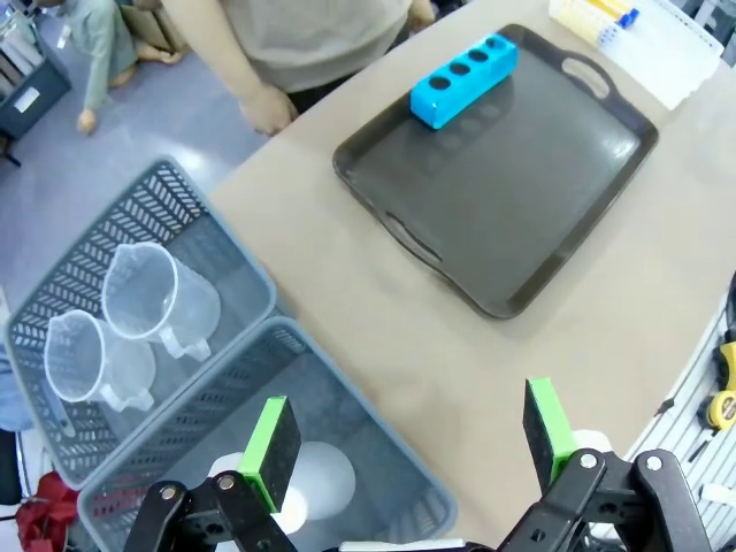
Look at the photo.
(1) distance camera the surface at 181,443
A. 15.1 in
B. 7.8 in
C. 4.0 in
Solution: A
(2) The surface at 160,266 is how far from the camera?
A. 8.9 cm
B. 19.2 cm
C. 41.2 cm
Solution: C
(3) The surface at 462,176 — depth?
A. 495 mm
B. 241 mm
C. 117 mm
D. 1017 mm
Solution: A
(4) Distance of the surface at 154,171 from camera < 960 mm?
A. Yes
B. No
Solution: A
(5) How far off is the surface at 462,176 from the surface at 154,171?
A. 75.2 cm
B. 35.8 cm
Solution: B
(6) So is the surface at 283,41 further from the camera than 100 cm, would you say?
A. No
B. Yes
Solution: A
